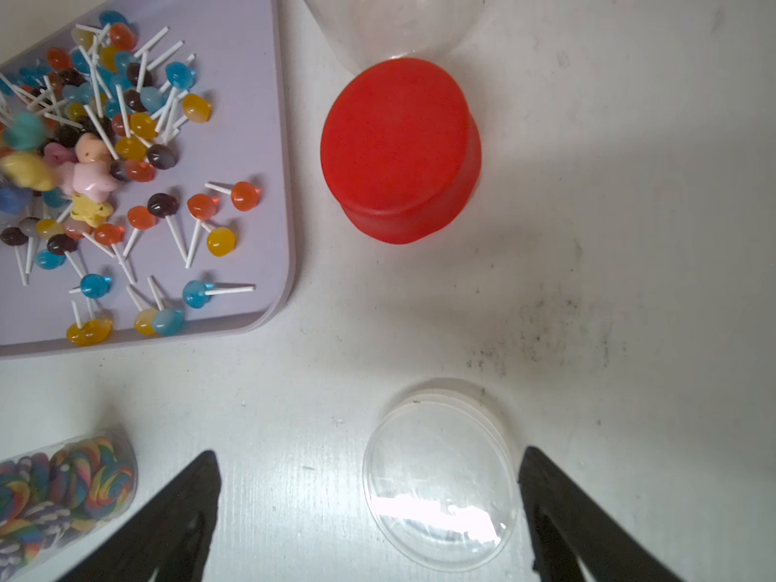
### Would the lilac tray @ column 15, row 320 mostly fit inside a crop of the image's right half?
1: yes
2: no
2: no

### To find the lilac tray @ column 15, row 320 in a copy of this photo flipped top-to-bottom, should you look on the right or left?
1: right
2: left
2: left

